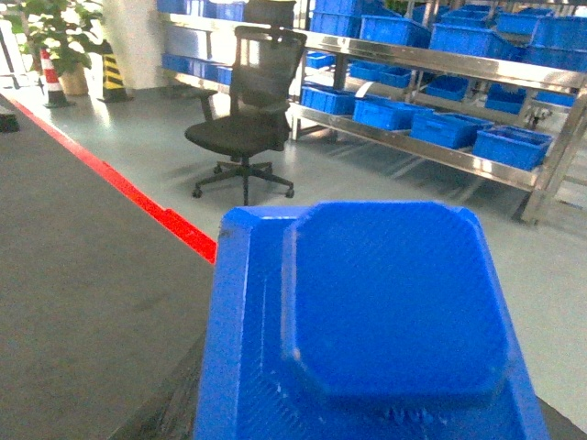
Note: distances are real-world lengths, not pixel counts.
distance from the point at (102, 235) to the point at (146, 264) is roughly 11.5 cm
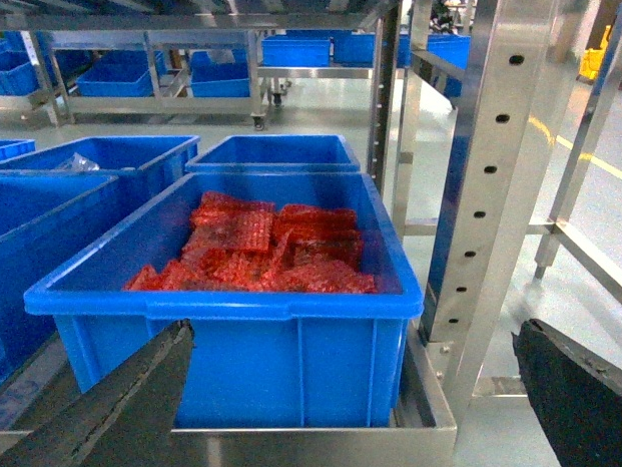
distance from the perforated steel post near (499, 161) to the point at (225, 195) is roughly 52.3 cm
